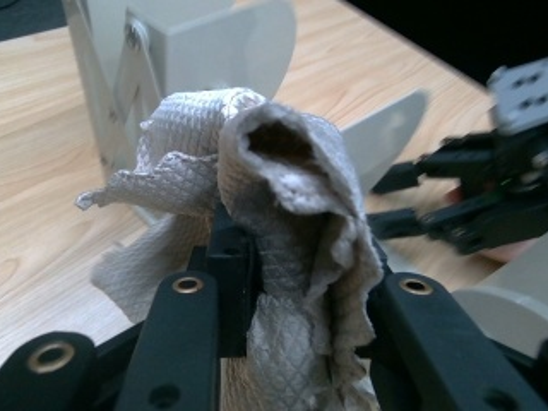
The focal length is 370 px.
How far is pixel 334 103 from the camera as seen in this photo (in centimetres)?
39.4

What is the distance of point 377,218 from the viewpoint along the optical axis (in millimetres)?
273

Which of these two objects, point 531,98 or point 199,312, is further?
point 531,98

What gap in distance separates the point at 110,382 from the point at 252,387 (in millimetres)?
32

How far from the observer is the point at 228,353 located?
0.258 feet

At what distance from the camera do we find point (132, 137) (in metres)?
0.194

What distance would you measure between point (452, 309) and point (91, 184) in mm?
265

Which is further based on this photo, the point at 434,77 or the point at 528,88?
the point at 434,77

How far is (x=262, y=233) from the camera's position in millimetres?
83

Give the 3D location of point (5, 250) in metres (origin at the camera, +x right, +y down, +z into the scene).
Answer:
(-0.173, 0.029, 0.225)

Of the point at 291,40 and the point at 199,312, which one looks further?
the point at 291,40

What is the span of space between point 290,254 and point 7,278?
0.217 meters

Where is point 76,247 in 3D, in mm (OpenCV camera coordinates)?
(-132, 28, 238)

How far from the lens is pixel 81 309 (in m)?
0.216

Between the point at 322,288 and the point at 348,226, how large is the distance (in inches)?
0.60

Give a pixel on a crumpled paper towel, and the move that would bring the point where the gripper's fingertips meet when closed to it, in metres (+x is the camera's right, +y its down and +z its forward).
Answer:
(257, 197), offset (-0.004, -0.009, -0.032)

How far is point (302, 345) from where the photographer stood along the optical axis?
0.079m

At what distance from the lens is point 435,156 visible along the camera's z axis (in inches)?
11.51
